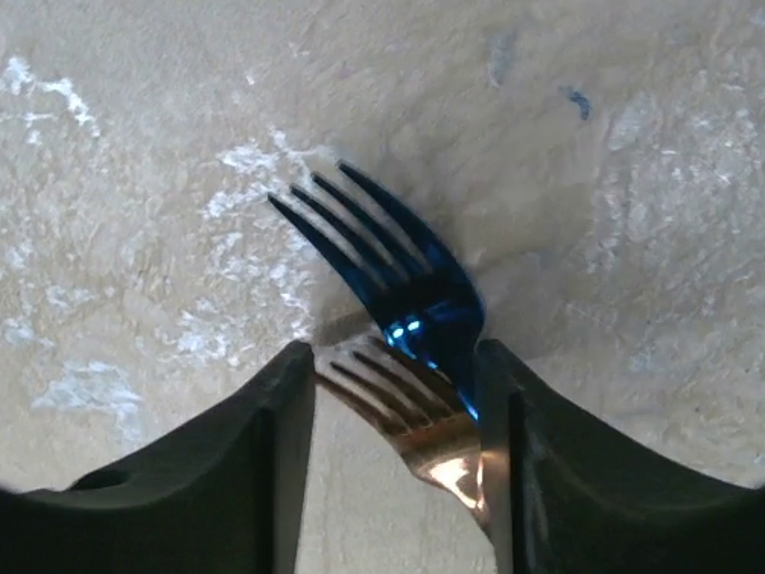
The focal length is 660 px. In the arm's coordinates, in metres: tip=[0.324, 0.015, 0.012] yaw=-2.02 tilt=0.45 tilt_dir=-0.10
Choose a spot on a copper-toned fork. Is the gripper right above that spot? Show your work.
Copper-toned fork: pixel (405, 399)
Where the gripper would land: (394, 352)
Gap right in the picture ≈ 0.003 m
Gap up in the picture ≈ -0.010 m
Picture right, in the arm's axes = (cos(yaw), sin(yaw)) = (cos(-2.02), sin(-2.02)) = (-0.434, -0.901)
Picture up, in the arm's axes = (-sin(yaw), cos(yaw)) = (0.901, -0.434)
Move = gap right × picture right + gap up × picture up = 0.003 × (-0.434, -0.901) + (-0.010) × (0.901, -0.434) = (-0.010, 0.002) m
Goal = tip + move = (0.324, 0.015) + (-0.010, 0.002) = (0.314, 0.017) m
Length of the move = √((-0.010)² + 0.002²) = 0.010 m
Lined up (within 0.02 m)? 0.010 < 0.02, so yes
